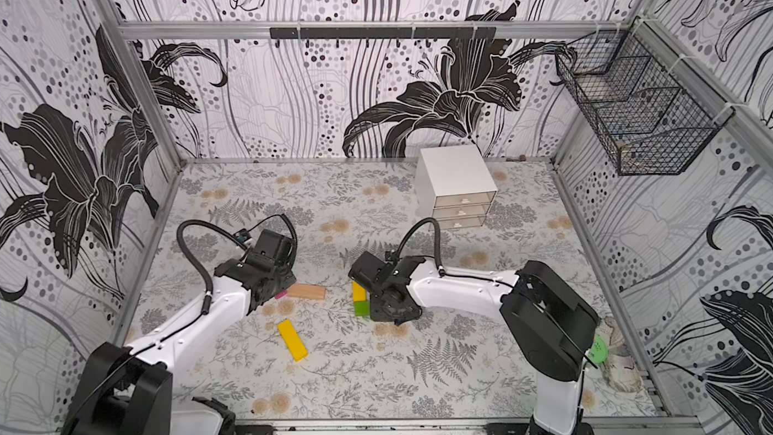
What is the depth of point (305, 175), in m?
1.204
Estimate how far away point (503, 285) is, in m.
0.529
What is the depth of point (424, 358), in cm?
85.9
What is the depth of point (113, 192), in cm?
95.2
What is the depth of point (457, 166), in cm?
102.2
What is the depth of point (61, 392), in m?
0.796
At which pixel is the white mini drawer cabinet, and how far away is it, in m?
(456, 190), 0.980 m
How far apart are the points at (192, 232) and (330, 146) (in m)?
0.467
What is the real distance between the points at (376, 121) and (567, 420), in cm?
83.8
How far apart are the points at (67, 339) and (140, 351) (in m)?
0.503
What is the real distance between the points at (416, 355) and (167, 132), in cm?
90.8
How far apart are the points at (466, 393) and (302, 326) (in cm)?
37.0
